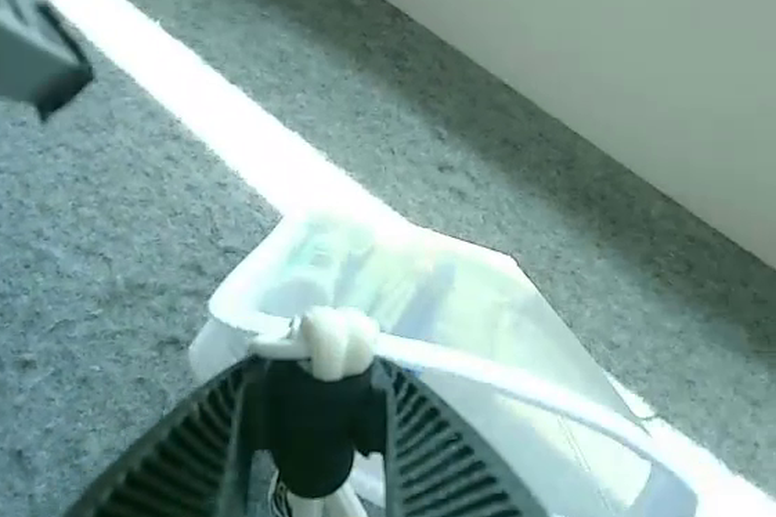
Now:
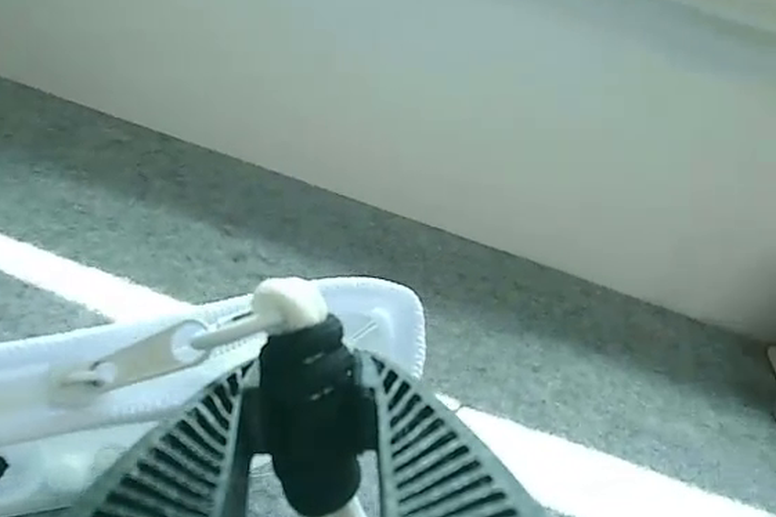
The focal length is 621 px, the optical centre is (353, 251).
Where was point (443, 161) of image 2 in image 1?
[718, 122]
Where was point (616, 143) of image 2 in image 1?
out of view
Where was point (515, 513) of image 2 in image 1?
on the gripper
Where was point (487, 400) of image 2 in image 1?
[688, 418]
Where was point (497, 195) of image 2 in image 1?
[770, 183]
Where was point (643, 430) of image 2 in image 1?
out of view
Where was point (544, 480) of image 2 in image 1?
out of view
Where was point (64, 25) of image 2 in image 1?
out of view
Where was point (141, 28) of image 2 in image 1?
out of view
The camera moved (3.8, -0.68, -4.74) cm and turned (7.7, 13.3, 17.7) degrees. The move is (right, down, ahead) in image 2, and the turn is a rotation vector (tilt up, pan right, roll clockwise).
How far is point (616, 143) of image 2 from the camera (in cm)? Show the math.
Match in image 1: out of view, so can't triangulate
Depth ≈ 48.8 cm
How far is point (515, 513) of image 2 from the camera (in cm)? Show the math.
Match in image 1: it moves with the camera, so can't triangulate
Depth ≈ 8.3 cm
